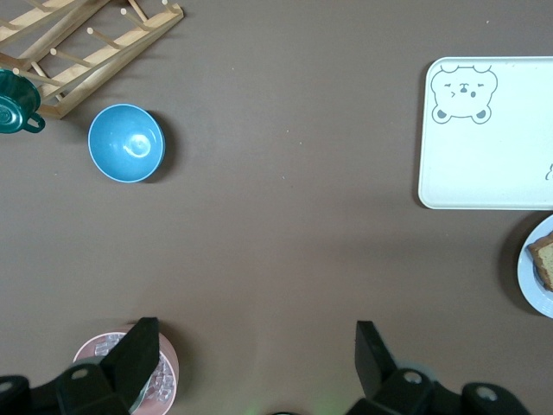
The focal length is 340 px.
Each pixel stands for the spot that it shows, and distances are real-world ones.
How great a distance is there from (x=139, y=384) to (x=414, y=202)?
590 mm

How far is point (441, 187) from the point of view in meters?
0.617

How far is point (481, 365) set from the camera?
67.0 cm

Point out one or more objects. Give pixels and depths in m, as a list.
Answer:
- pink bowl (95, 350): 0.640 m
- plate (524, 270): 0.610 m

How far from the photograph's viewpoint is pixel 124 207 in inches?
25.66

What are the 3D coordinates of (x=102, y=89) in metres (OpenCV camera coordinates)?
(-0.329, -0.227, 0.619)

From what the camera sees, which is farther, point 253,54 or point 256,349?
point 256,349

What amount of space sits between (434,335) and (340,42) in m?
0.586

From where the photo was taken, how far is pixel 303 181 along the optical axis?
630 millimetres

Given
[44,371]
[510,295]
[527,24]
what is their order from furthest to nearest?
[44,371]
[510,295]
[527,24]

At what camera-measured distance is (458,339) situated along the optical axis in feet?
2.181

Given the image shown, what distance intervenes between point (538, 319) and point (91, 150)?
2.952ft

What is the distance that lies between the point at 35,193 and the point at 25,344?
0.328 metres

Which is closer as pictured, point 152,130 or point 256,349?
point 152,130

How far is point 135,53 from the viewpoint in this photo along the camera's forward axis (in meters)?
0.596

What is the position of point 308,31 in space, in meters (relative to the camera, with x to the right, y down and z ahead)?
(0.051, -0.318, 0.588)

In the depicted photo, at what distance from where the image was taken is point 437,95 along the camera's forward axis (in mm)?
592

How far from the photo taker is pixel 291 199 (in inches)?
25.04
